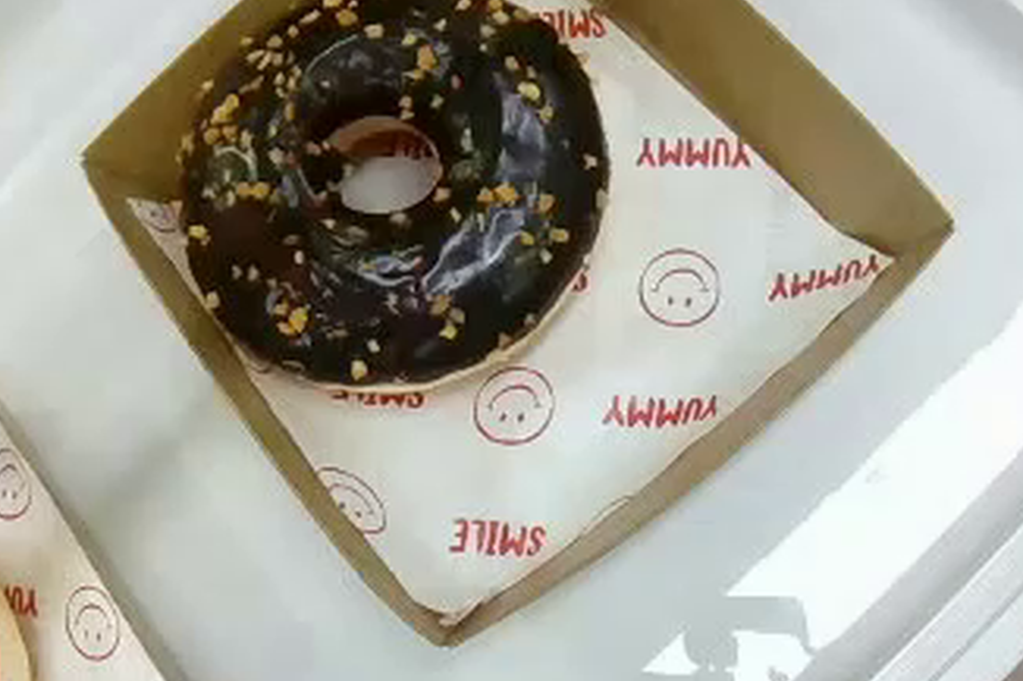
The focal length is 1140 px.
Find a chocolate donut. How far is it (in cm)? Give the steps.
Pixel: (346, 296)
Edge pixels: (182, 192), (608, 170)
Apparent size = sqrt((608 - 182)**2 + (192 - 170)**2) = 427 px
Actual size ~ 8.8 cm
Depth = focal length * actual size / apparent size = 1140 * 8.8 / 427 = 23.5 cm
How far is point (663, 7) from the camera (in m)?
0.24
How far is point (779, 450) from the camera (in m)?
0.23
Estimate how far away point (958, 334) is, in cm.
22.3
